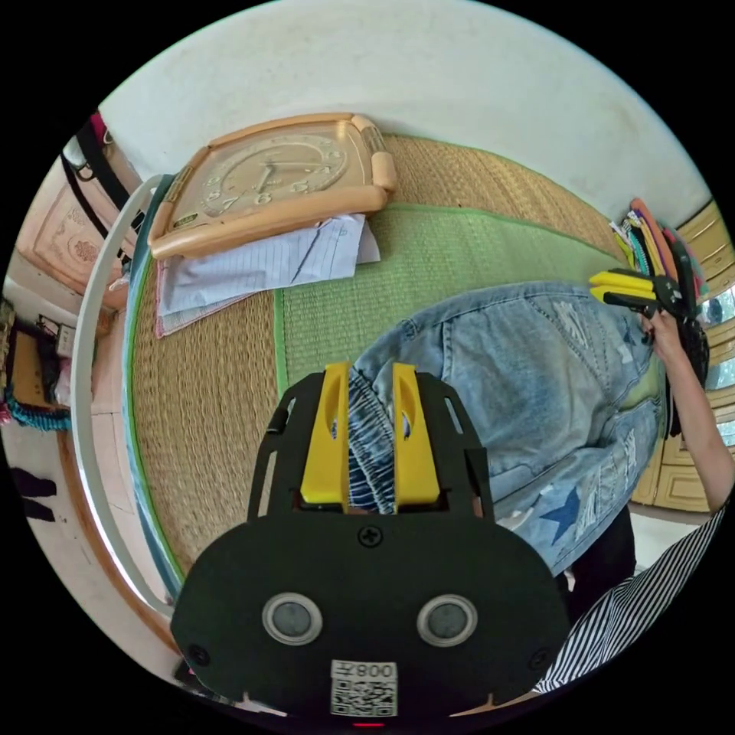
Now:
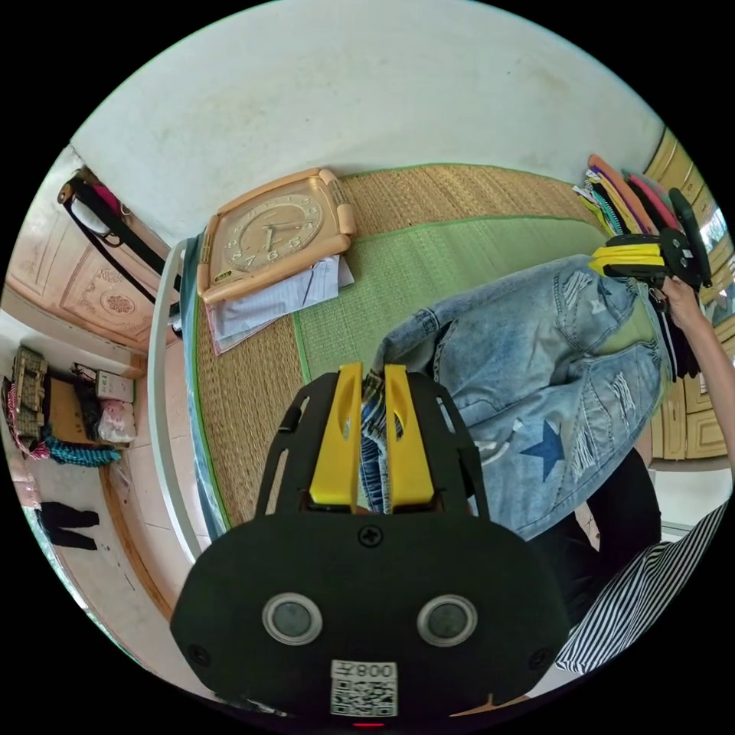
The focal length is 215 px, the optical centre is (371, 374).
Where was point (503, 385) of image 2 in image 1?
[545, 445]
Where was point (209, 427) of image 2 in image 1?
[143, 443]
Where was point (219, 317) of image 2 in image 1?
[170, 281]
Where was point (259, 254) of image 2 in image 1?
[245, 196]
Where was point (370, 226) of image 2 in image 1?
[409, 193]
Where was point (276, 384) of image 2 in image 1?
[235, 401]
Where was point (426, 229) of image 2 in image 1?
[479, 217]
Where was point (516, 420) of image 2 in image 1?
[548, 485]
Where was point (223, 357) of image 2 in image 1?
[165, 342]
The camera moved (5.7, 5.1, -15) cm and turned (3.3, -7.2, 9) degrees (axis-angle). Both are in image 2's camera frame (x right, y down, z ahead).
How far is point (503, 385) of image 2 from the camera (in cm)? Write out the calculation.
Match in image 1: (545, 445)
Lens distortion: too large to triangulate
Estimated depth: about 34.9 cm
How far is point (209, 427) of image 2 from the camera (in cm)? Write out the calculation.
Match in image 1: (143, 443)
Lens distortion: too large to triangulate
Estimated depth: about 38.6 cm
